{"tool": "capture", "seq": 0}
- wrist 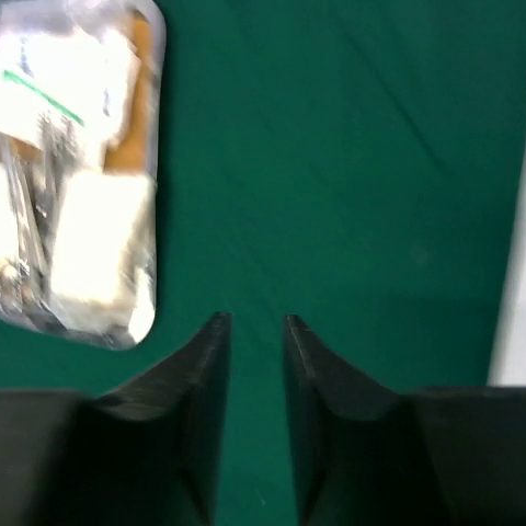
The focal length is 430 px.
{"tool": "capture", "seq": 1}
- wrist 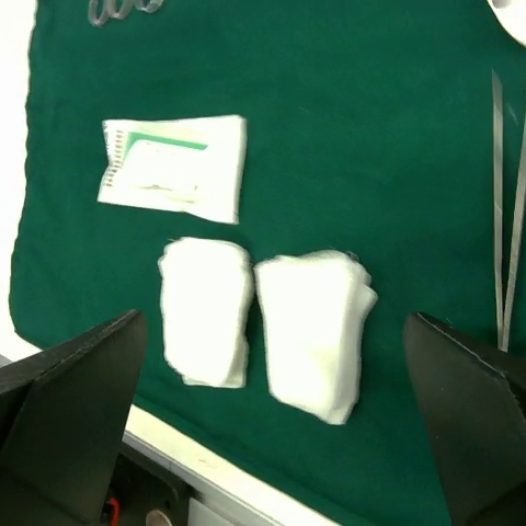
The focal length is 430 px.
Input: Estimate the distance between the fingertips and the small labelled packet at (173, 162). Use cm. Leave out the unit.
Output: 15.7
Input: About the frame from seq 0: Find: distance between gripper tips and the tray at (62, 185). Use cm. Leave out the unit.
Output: 24.7
